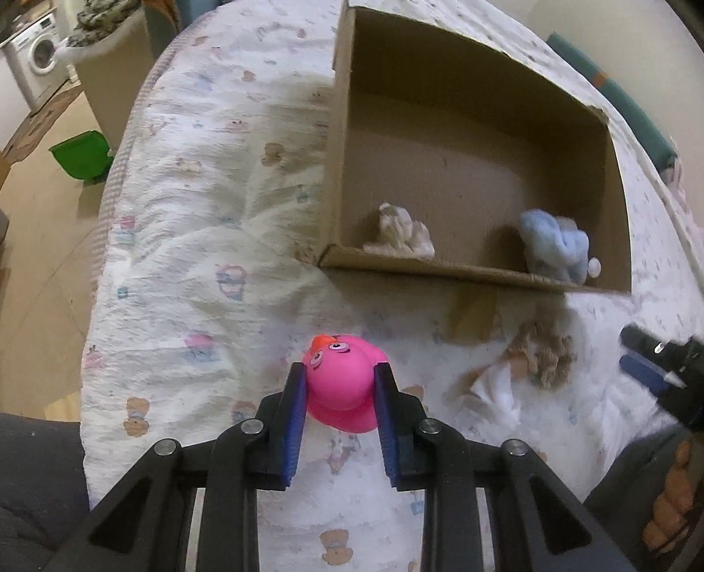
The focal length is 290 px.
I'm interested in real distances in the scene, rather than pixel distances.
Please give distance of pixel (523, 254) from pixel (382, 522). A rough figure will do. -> 26 centimeters
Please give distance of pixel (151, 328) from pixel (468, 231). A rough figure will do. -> 27 centimeters
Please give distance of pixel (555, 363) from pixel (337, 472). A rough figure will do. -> 20 centimeters
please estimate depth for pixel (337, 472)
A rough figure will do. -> 16 centimeters
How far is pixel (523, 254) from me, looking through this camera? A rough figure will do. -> 26 centimeters
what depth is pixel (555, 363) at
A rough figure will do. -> 20 centimeters
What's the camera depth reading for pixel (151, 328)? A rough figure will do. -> 16 centimeters
